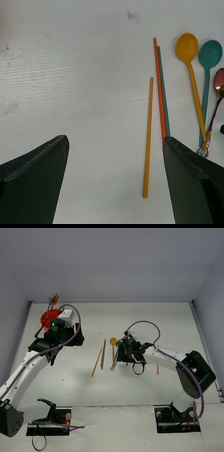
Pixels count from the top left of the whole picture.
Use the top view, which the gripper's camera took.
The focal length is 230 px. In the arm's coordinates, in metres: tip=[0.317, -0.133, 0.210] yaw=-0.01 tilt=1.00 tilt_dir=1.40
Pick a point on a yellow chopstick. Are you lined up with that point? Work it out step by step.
Yellow chopstick: pixel (148, 140)
Spot straight below the gripper: (89, 138)
Error right in the image ≈ 0.091 m
Error up in the image ≈ -0.004 m
Image right, in the arm's axes = (cos(yaw), sin(yaw)) = (cos(-0.01), sin(-0.01)) = (1.000, -0.010)
Image up, in the arm's axes = (-sin(yaw), cos(yaw)) = (0.010, 1.000)
Move = error right × image right + error up × image up = 0.091 × (1.000, -0.010) + (-0.004) × (0.010, 1.000) = (0.091, -0.005) m
Goal = tip + move = (0.317, -0.133) + (0.091, -0.005) = (0.408, -0.138) m
Length of the move = √(0.091² + (-0.005)²) = 0.091 m
Lined up (within 0.02 m)? 0.091 ≥ 0.02, so no
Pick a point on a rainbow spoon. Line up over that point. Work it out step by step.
Rainbow spoon: pixel (222, 81)
Spot straight below the gripper: (89, 138)
Error right in the image ≈ 0.215 m
Error up in the image ≈ 0.093 m
Image right, in the arm's axes = (cos(yaw), sin(yaw)) = (cos(-0.01), sin(-0.01)) = (1.000, -0.010)
Image up, in the arm's axes = (-sin(yaw), cos(yaw)) = (0.010, 1.000)
Move = error right × image right + error up × image up = 0.215 × (1.000, -0.010) + 0.093 × (0.010, 1.000) = (0.216, 0.091) m
Goal = tip + move = (0.317, -0.133) + (0.216, 0.091) = (0.533, -0.042) m
Length of the move = √(0.216² + 0.091²) = 0.234 m
Lined up before the move (within 0.02 m)? 0.234 ≥ 0.02, so no
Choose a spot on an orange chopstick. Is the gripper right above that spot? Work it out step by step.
Orange chopstick: pixel (159, 88)
Spot straight below the gripper: (89, 138)
Error right in the image ≈ 0.107 m
Error up in the image ≈ 0.078 m
Image right, in the arm's axes = (cos(yaw), sin(yaw)) = (cos(-0.01), sin(-0.01)) = (1.000, -0.010)
Image up, in the arm's axes = (-sin(yaw), cos(yaw)) = (0.010, 1.000)
Move = error right × image right + error up × image up = 0.107 × (1.000, -0.010) + 0.078 × (0.010, 1.000) = (0.108, 0.077) m
Goal = tip + move = (0.317, -0.133) + (0.108, 0.077) = (0.425, -0.056) m
Length of the move = √(0.108² + 0.077²) = 0.133 m
Lined up (within 0.02 m)? 0.133 ≥ 0.02, so no
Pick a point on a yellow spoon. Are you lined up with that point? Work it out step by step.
Yellow spoon: pixel (187, 47)
Spot straight below the gripper: (89, 138)
Error right in the image ≈ 0.150 m
Error up in the image ≈ 0.144 m
Image right, in the arm's axes = (cos(yaw), sin(yaw)) = (cos(-0.01), sin(-0.01)) = (1.000, -0.010)
Image up, in the arm's axes = (-sin(yaw), cos(yaw)) = (0.010, 1.000)
Move = error right × image right + error up × image up = 0.150 × (1.000, -0.010) + 0.144 × (0.010, 1.000) = (0.151, 0.142) m
Goal = tip + move = (0.317, -0.133) + (0.151, 0.142) = (0.468, 0.009) m
Length of the move = √(0.151² + 0.142²) = 0.207 m
Lined up (within 0.02 m)? 0.207 ≥ 0.02, so no
